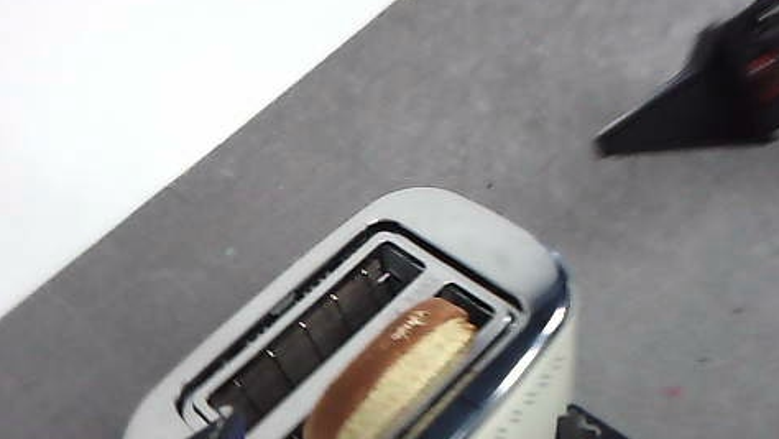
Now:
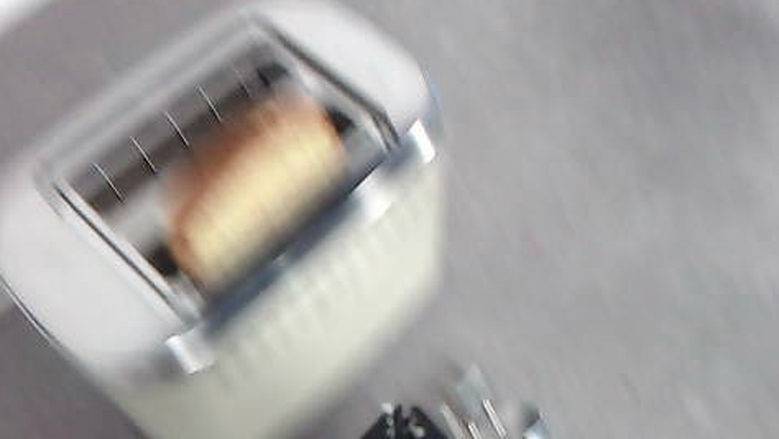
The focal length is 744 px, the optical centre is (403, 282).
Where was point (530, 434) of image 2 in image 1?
out of view
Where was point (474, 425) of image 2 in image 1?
out of view
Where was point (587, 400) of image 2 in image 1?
out of view
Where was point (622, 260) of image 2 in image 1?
out of view
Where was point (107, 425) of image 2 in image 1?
out of view
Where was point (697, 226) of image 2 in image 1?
out of view
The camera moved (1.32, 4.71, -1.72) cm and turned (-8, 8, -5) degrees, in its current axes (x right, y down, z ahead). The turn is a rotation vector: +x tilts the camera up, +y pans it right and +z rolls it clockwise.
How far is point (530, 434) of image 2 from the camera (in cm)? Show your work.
Match in image 1: out of view, so can't triangulate
Depth by eye ~ 52.6 cm
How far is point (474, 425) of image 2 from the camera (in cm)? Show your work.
Match in image 1: out of view, so can't triangulate
Depth by eye ~ 53.1 cm
